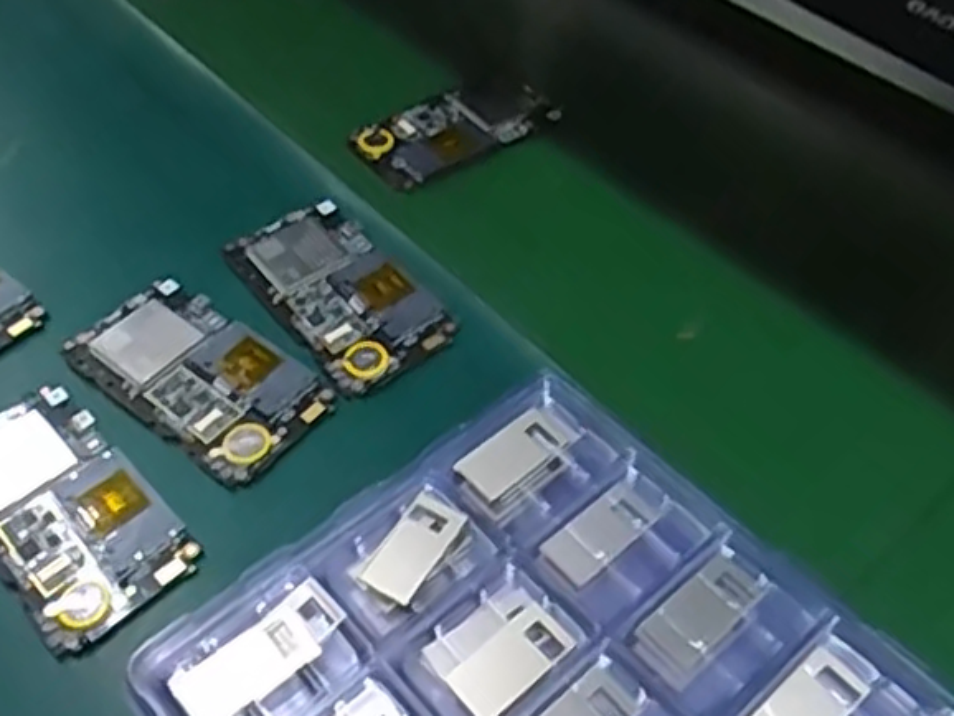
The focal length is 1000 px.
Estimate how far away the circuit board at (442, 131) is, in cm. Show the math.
Edge pixels: (368, 164), (535, 91)
True size ≈ 11.2 cm
Size in the image = √((535 - 368)² + (164 - 91)²) = 182 px
Depth = focal length × true size / size in the image = 1000 × 11.2 / 182 = 61.5 cm
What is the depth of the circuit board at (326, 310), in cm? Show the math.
Edge pixels: (278, 218), (410, 367)
True size ≈ 10.1 cm
Size in the image = √((410 - 278)² + (367 - 218)²) = 199 px
Depth = focal length × true size / size in the image = 1000 × 10.1 / 199 = 50.8 cm
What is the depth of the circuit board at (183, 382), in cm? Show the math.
Edge pixels: (115, 309), (293, 445)
True size ≈ 10.6 cm
Size in the image = √((293 - 115)² + (445 - 309)²) = 224 px
Depth = focal length × true size / size in the image = 1000 × 10.6 / 224 = 47.3 cm
